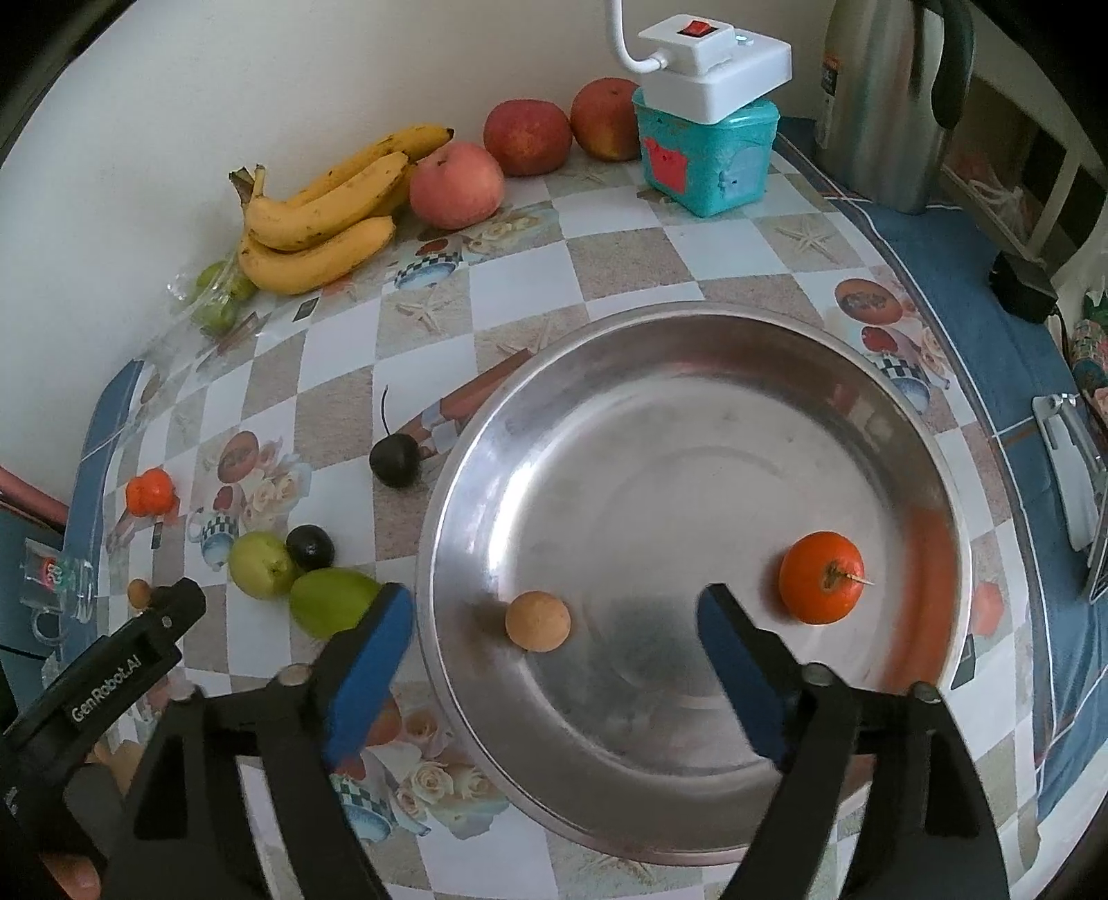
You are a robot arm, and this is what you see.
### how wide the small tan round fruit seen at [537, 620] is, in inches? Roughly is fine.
1

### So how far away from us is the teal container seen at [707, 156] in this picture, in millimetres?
190

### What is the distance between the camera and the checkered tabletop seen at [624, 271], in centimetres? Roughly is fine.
23

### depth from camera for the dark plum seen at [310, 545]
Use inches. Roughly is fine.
8

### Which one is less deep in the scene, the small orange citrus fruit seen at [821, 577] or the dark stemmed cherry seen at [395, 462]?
small orange citrus fruit

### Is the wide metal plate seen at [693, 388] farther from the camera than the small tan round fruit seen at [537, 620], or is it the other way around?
wide metal plate

